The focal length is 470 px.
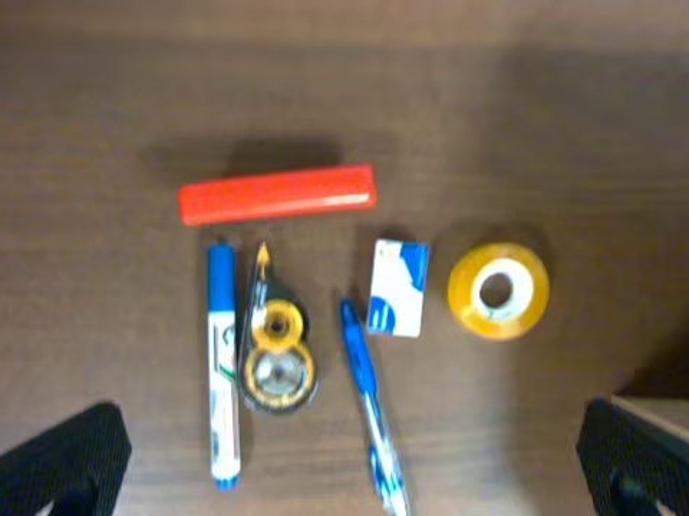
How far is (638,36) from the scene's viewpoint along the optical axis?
0.292 metres

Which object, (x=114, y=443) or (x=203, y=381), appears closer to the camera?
(x=114, y=443)

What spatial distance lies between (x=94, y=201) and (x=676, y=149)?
1.202ft

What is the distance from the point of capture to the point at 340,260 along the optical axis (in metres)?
0.285

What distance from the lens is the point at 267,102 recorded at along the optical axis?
0.286 metres

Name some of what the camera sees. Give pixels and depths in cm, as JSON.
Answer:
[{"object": "yellow tape roll", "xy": [498, 288], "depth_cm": 28.7}, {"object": "red marker", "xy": [276, 197], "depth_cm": 25.0}, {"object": "small yellow tape dispenser", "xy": [276, 356], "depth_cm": 27.0}, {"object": "blue pen", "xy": [366, 394], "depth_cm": 27.7}, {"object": "little blue-and-white packet", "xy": [399, 287], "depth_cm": 26.9}]

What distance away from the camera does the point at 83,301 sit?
28.1 cm

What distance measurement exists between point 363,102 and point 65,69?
0.592 feet

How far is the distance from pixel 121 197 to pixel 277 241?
0.097m

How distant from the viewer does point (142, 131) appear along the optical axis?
28.3 centimetres

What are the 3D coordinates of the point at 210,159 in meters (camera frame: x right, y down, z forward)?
(-0.081, -0.059, 0.284)

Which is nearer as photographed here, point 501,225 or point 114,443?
point 114,443

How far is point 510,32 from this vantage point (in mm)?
290

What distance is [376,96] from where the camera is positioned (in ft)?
0.943

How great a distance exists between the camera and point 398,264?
26.9 cm

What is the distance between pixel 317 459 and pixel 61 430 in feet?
0.745

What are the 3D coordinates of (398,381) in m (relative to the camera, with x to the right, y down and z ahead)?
(0.033, 0.076, 0.285)

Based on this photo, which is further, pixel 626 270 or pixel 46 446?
pixel 626 270
